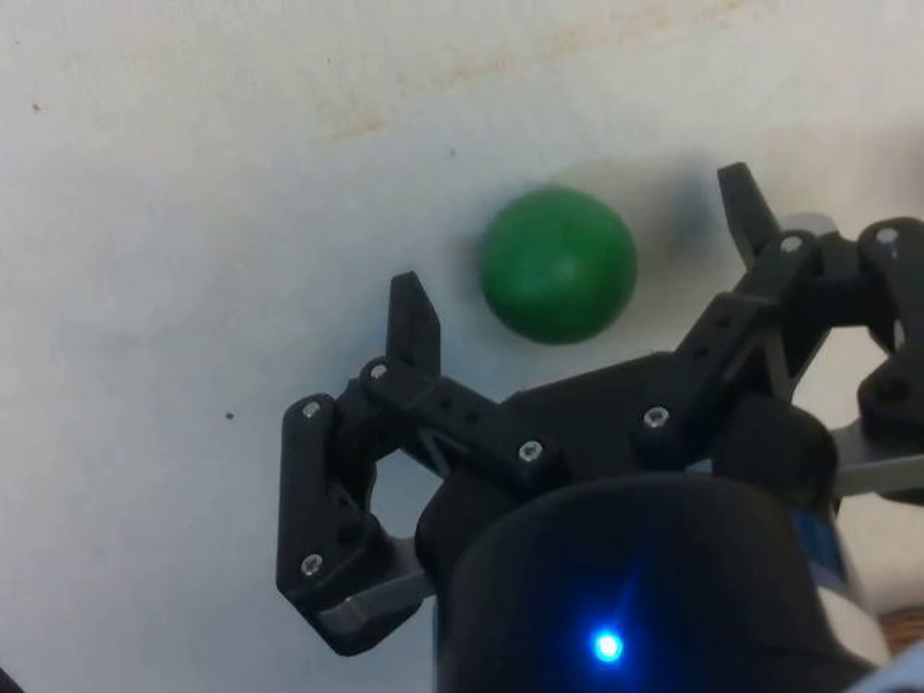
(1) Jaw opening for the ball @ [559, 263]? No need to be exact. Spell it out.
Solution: four centimetres
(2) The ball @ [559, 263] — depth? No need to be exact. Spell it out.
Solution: twenty-two centimetres
